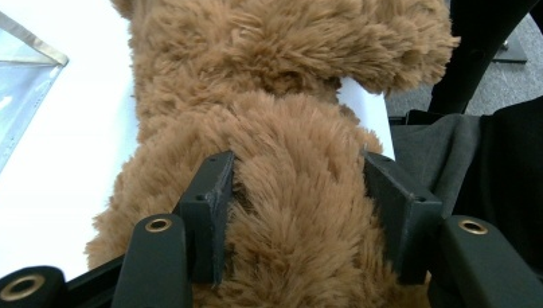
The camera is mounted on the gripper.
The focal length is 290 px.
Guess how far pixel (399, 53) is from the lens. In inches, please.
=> 6.0 in
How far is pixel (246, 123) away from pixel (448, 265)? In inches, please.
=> 3.2 in
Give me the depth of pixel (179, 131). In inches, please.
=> 4.9 in
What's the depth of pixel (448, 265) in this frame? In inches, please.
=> 2.6 in
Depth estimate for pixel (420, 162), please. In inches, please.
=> 13.0 in
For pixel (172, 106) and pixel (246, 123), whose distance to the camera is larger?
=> Pixel (172, 106)
